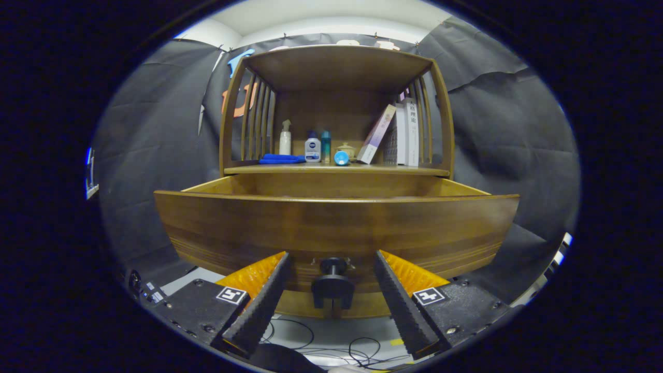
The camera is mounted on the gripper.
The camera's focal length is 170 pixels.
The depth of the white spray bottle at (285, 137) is 23.8 inches.
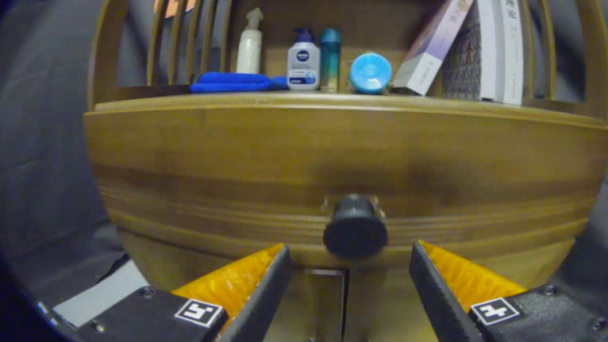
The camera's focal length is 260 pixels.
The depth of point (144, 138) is 7.1 inches.
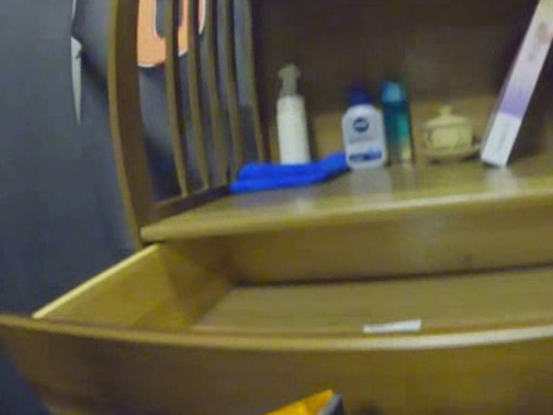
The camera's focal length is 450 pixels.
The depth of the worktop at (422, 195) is 14.3 inches.
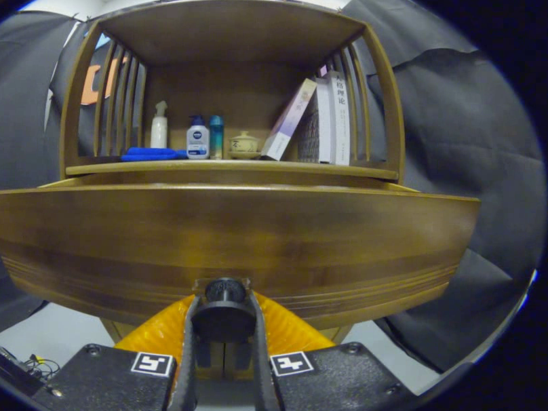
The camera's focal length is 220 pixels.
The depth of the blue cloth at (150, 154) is 16.6 inches.
